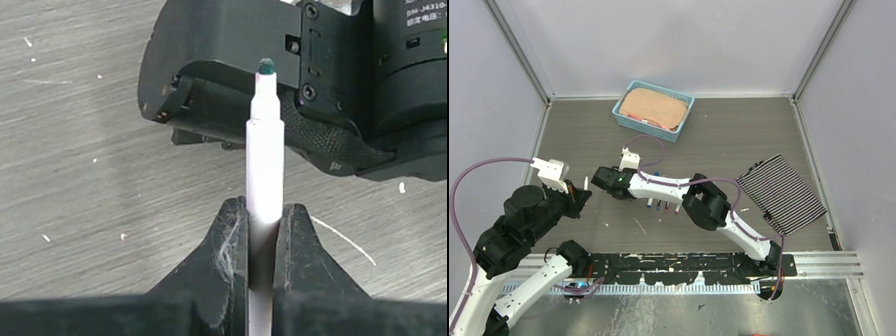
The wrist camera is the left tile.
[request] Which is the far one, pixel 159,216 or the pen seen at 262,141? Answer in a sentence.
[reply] Of pixel 159,216 and the pen seen at 262,141, the more distant from the viewpoint is pixel 159,216.
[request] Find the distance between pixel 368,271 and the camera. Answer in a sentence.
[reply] The depth of pixel 368,271 is 41.5 centimetres.
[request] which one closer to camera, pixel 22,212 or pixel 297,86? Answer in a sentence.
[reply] Comparing pixel 22,212 with pixel 297,86, the nearer to the camera is pixel 297,86.
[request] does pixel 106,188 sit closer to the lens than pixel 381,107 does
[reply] No
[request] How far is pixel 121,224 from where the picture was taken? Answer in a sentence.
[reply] Pixel 121,224 has a depth from the camera of 40.8 centimetres.
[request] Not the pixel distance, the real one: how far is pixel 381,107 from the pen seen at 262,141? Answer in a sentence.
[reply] The distance of pixel 381,107 from the pen seen at 262,141 is about 8.6 centimetres.
